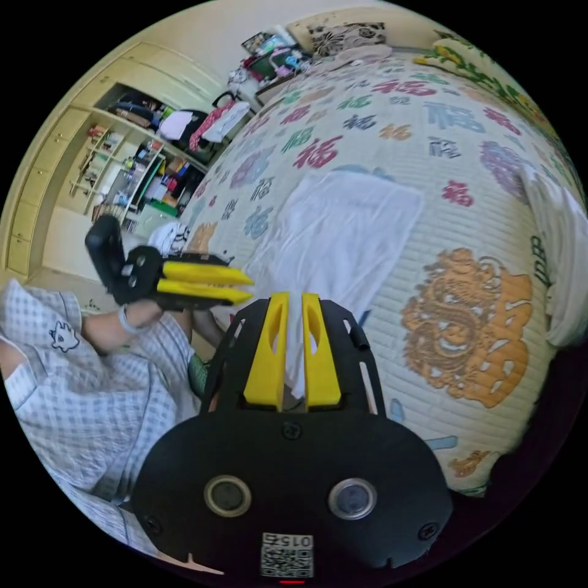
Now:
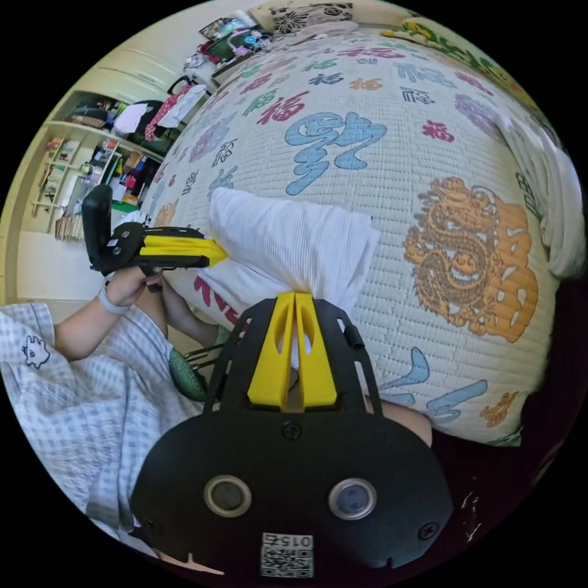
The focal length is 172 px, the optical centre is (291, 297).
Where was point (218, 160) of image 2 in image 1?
[257, 196]
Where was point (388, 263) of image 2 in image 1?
[385, 325]
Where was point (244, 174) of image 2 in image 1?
[278, 218]
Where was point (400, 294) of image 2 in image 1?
[390, 353]
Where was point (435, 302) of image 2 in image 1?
[419, 365]
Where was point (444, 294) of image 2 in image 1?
[429, 359]
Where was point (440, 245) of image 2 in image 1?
[435, 316]
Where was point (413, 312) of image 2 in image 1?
[398, 370]
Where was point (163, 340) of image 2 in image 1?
[187, 345]
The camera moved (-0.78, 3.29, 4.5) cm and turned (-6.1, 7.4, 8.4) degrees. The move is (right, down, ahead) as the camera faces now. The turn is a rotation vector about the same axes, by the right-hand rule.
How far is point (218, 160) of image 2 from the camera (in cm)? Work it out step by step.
Match in image 1: (257, 196)
Lens distortion: too large to triangulate
Estimated depth: about 29.4 cm
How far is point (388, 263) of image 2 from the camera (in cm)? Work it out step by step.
Match in image 1: (385, 325)
Lens distortion: too large to triangulate
Estimated depth: about 15.4 cm
